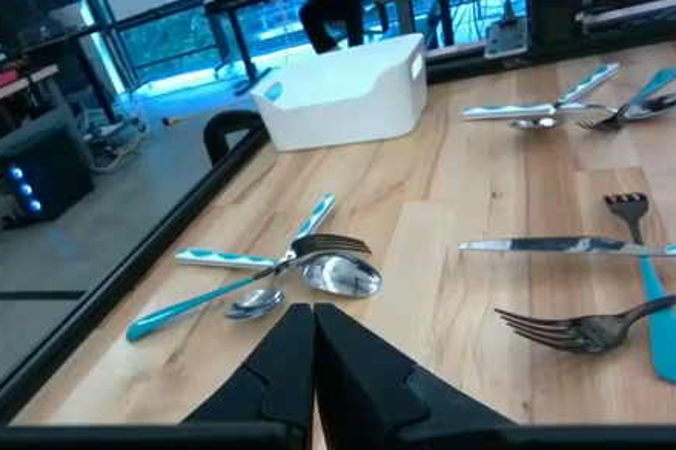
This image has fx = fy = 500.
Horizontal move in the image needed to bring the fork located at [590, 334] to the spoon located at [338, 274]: left.
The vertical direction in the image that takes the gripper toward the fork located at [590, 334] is down.
